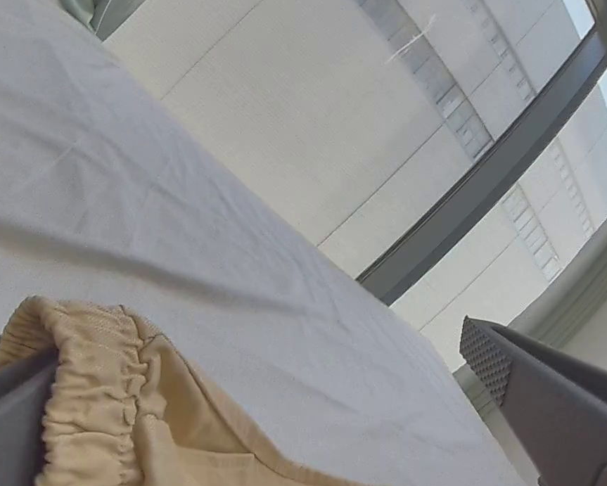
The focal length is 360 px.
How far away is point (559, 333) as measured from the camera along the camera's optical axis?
1706 millimetres

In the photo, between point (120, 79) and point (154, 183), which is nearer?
point (154, 183)

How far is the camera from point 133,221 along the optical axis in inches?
15.58

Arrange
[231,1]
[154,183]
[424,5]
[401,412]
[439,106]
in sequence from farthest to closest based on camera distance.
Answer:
[439,106] > [424,5] > [231,1] > [401,412] > [154,183]

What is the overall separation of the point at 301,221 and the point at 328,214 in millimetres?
104

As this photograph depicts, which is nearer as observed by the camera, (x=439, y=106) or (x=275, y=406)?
(x=275, y=406)

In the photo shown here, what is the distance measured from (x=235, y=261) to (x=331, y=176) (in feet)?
2.518

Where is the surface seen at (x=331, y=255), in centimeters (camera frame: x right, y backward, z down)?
(10.8, -143.8, 5.0)

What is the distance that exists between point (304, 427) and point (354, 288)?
801 millimetres

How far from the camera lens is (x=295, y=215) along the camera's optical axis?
1300 mm

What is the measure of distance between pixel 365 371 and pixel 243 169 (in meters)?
0.739

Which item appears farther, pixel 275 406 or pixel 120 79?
pixel 120 79

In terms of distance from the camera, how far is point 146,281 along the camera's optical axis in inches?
13.82

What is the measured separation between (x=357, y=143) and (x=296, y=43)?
0.409 metres

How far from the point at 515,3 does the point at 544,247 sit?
112.0 centimetres

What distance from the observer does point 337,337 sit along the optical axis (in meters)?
0.712

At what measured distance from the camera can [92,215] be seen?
33.6 centimetres

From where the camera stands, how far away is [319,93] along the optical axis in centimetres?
110.2

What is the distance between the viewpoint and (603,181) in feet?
5.135

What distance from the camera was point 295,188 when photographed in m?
1.248

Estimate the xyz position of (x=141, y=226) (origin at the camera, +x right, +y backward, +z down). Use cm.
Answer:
(-18.8, -40.5, -1.4)

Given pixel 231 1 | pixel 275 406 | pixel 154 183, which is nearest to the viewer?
pixel 275 406

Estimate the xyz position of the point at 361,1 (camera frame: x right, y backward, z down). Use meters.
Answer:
(0.197, -0.978, -0.751)
